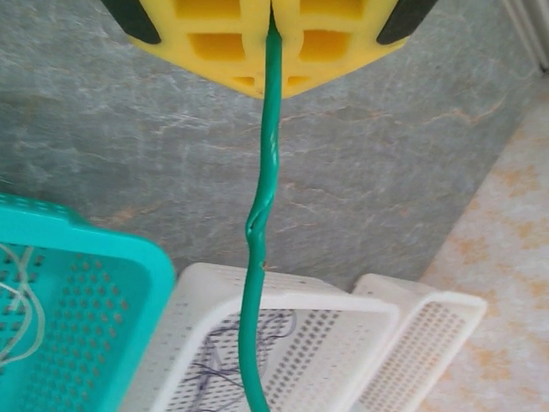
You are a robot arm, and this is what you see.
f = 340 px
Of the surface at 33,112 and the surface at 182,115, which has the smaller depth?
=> The surface at 33,112.
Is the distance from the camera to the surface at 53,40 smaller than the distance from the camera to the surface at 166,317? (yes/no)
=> Yes.
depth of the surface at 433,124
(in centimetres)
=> Approx. 43.2 cm.
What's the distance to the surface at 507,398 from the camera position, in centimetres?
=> Approx. 53.6 cm.
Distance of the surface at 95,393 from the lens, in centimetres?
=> Approx. 20.8 cm.
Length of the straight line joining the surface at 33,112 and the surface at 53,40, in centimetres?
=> Approx. 4.5 cm.
